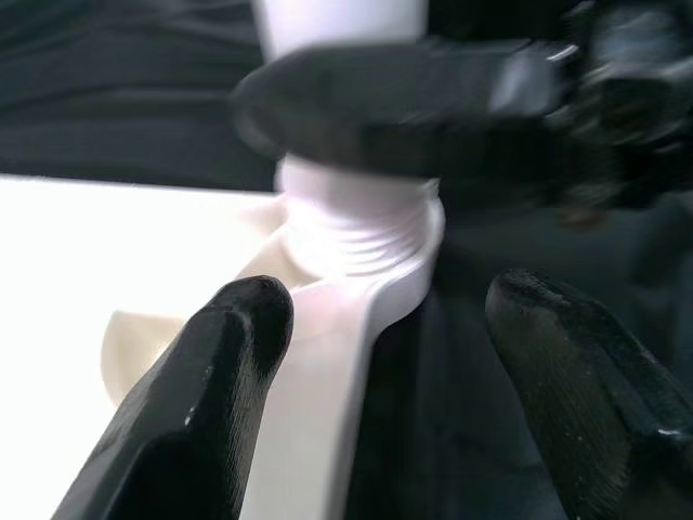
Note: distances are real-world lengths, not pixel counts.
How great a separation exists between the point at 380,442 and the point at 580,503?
0.08 metres

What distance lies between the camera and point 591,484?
0.06m

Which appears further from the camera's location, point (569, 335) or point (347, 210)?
point (347, 210)

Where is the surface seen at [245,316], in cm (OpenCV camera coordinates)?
(-1.8, 1.0, 7.7)

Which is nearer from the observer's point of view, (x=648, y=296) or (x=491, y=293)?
(x=491, y=293)

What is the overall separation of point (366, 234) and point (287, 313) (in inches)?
2.34

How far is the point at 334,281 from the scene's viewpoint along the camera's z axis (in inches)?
6.14

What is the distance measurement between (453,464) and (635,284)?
0.11 metres

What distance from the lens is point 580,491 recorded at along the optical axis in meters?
0.06

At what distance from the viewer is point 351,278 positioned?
158 mm

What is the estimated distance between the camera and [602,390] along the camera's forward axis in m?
0.06

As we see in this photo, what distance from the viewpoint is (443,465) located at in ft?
0.45

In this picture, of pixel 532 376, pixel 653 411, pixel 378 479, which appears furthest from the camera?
pixel 378 479

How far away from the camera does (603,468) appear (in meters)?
0.06

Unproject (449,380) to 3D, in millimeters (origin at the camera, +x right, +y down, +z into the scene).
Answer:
(36, 42, 153)

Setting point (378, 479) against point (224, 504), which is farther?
point (378, 479)

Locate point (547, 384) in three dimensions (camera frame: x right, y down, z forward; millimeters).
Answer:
(33, 21, 73)

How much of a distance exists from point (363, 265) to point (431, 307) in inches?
1.34

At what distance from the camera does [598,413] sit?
60 millimetres

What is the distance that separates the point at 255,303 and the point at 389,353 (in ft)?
0.28

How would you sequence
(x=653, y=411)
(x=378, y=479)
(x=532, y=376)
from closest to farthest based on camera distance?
(x=653, y=411) → (x=532, y=376) → (x=378, y=479)

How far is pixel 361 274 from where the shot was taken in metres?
0.16
